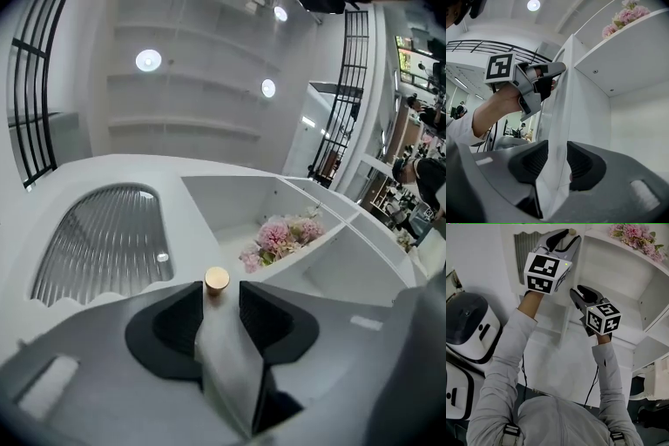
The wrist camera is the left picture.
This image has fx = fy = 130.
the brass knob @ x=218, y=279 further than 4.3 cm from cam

Yes.

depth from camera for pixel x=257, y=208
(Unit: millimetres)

565 mm.

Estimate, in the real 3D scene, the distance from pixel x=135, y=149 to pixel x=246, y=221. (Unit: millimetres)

4014 mm.

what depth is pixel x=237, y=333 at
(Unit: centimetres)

9.2 cm.

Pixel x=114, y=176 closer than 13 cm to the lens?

No.

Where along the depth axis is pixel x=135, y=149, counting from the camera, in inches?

116.4 in.

